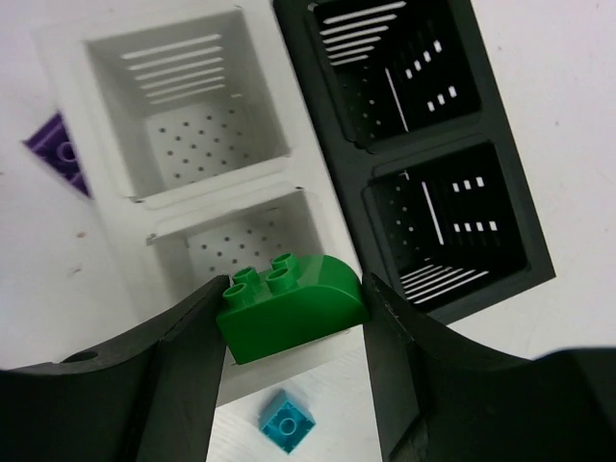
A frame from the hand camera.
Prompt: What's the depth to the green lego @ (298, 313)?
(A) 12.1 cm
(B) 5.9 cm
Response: (A)

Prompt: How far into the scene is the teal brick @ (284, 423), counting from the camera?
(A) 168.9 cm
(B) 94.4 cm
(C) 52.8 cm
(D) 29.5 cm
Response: (D)

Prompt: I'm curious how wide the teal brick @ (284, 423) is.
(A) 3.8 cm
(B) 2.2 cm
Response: (A)

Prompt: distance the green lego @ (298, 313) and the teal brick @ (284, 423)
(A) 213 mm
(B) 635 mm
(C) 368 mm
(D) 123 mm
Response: (A)

